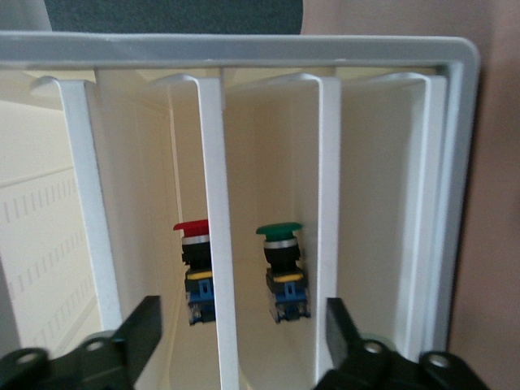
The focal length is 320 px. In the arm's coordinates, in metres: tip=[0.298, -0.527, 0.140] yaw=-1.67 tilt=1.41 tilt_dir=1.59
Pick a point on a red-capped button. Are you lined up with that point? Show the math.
Red-capped button: at (193, 227)
Going straight down, the gripper lands at: (485, 290)
Error right in the picture ≈ -0.090 m
Error up in the picture ≈ 0.024 m
Picture right, in the arm's axes = (cos(yaw), sin(yaw)) = (cos(-1.67), sin(-1.67)) = (-0.099, -0.995)
Picture up, in the arm's axes = (-sin(yaw), cos(yaw)) = (0.995, -0.099)
Move = error right * picture right + error up * picture up = -0.090 * (-0.099, -0.995) + 0.024 * (0.995, -0.099) = (0.033, 0.087) m
Target = tip + move = (0.298, -0.527) + (0.033, 0.087) = (0.331, -0.440) m
Length of the move = sqrt(0.033^2 + 0.087^2) = 0.093 m
Lined up (within 0.02 m)? 0.093 >= 0.02, so no
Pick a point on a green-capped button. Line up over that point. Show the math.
Green-capped button: at (277, 231)
Going straight down, the gripper lands at: (485, 290)
Error right in the picture ≈ -0.088 m
Error up in the picture ≈ 0.017 m
Picture right, in the arm's axes = (cos(yaw), sin(yaw)) = (cos(-1.67), sin(-1.67)) = (-0.099, -0.995)
Picture up, in the arm's axes = (-sin(yaw), cos(yaw)) = (0.995, -0.099)
Move = error right * picture right + error up * picture up = -0.088 * (-0.099, -0.995) + 0.017 * (0.995, -0.099) = (0.026, 0.086) m
Target = tip + move = (0.298, -0.527) + (0.026, 0.086) = (0.324, -0.441) m
Length of the move = sqrt(0.026^2 + 0.086^2) = 0.090 m
Lined up before moving (within 0.02 m)? 0.090 >= 0.02, so no
